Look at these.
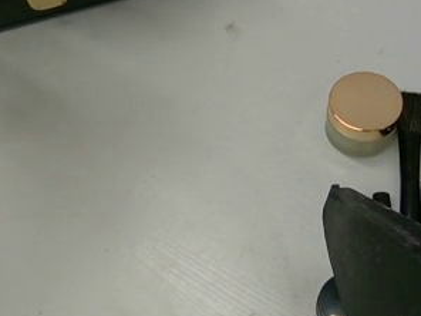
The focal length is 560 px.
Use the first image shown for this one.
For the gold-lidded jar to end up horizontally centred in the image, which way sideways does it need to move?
left
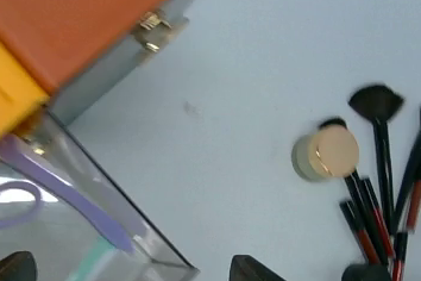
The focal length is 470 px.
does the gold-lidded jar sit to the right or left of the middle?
right
